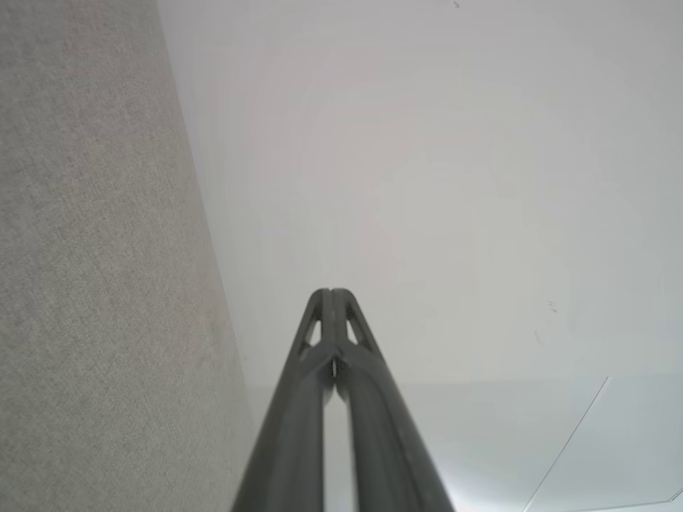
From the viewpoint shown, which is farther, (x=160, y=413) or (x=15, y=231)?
(x=160, y=413)

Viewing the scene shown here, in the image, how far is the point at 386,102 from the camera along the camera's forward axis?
49.3cm

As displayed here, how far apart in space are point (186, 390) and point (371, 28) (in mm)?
477

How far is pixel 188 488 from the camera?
335 millimetres

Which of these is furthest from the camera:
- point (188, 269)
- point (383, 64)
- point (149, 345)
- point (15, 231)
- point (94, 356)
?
point (383, 64)

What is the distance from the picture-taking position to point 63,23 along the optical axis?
0.609 ft

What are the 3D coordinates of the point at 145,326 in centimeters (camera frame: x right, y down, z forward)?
(-14.6, 5.3, 26.1)

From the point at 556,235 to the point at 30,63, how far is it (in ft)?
2.207

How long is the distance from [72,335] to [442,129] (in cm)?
49.3

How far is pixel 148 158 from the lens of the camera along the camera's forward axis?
27.3 centimetres

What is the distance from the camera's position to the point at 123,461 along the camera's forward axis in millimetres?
235

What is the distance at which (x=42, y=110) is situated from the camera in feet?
0.562

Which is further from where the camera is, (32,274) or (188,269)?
(188,269)

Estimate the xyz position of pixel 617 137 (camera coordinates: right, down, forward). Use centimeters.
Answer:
(39.9, -17.2, 49.9)

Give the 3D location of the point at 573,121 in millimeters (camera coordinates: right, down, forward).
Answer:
(331, -192, 494)

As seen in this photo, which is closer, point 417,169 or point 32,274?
point 32,274

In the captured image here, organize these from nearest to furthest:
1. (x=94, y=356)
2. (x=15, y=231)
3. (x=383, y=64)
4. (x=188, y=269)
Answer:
(x=15, y=231)
(x=94, y=356)
(x=188, y=269)
(x=383, y=64)

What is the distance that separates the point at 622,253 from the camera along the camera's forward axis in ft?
1.965

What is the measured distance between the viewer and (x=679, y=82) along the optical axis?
0.452 metres

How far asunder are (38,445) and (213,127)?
46.4 cm

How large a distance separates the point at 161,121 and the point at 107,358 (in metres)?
0.204

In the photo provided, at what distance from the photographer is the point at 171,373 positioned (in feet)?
0.980

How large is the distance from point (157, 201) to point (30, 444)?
0.183 metres
